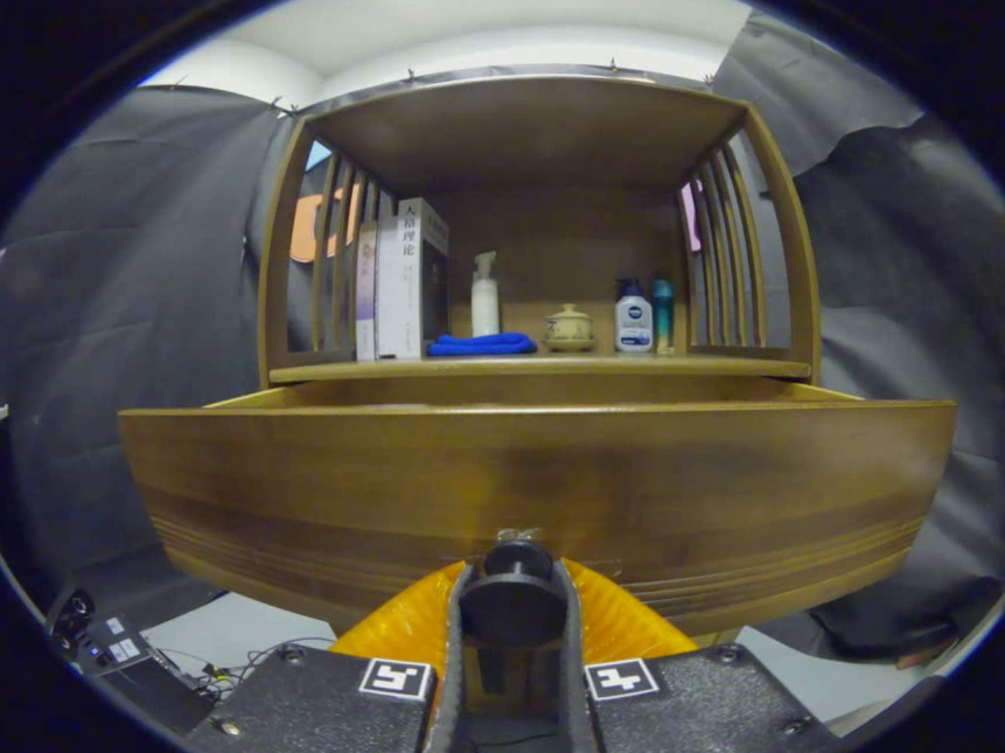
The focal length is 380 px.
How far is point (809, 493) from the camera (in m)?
0.128
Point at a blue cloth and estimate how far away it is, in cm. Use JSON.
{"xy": [507, 342], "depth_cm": 50.1}
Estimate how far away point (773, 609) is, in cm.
14.0
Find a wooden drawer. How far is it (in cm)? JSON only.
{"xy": [735, 488], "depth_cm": 12.9}
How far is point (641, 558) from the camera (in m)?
0.136
